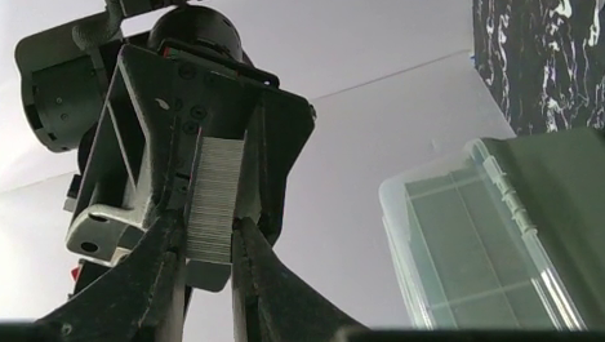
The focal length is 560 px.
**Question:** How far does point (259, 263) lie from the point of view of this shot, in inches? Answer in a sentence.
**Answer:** The depth of point (259, 263) is 4.1 inches.

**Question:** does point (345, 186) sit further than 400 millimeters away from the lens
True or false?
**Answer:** true

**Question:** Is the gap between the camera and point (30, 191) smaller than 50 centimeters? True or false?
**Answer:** false

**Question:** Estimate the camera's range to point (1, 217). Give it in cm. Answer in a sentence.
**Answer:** Point (1, 217) lies at roughly 96.5 centimeters from the camera.

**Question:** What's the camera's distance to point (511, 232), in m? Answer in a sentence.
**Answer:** Looking through the camera, point (511, 232) is about 0.508 meters away.

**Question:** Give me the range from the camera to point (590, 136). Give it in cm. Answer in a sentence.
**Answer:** Relative to the camera, point (590, 136) sits at a depth of 55.8 centimeters.

